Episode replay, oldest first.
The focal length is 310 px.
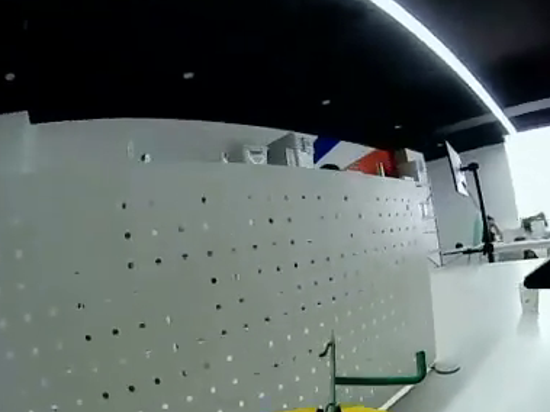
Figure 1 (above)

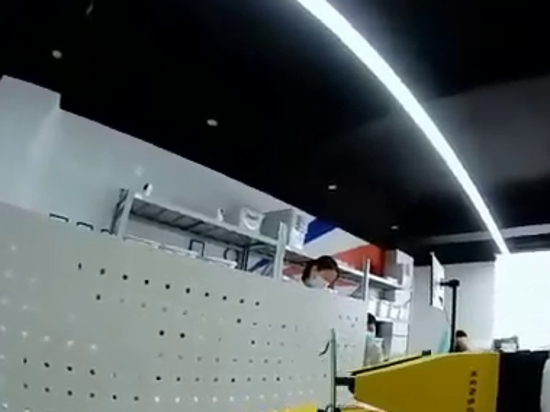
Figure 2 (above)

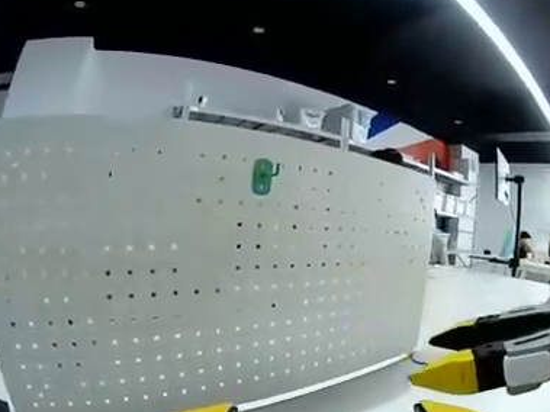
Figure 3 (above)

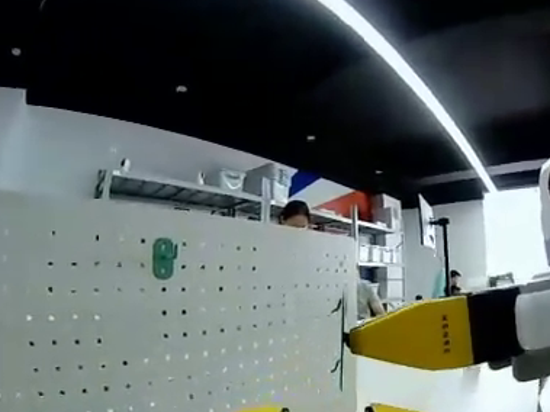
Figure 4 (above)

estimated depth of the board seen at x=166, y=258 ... 0.3 meters.
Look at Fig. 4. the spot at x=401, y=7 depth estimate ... 1.8 meters.
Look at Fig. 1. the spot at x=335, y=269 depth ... 0.4 meters.
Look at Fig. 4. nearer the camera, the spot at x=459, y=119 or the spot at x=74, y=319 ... The spot at x=74, y=319.
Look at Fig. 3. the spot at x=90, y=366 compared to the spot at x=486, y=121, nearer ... The spot at x=90, y=366.
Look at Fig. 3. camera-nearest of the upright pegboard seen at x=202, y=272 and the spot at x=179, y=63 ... The upright pegboard seen at x=202, y=272.
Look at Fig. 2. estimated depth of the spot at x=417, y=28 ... 1.7 meters.
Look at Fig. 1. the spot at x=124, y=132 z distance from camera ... 2.7 meters.
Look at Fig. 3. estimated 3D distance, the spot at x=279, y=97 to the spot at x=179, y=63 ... 1.1 meters.
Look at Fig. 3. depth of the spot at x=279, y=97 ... 3.2 meters.
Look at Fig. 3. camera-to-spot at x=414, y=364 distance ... 0.5 meters.
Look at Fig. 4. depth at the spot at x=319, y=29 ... 2.1 meters.
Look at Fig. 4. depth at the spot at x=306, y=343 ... 0.4 meters.
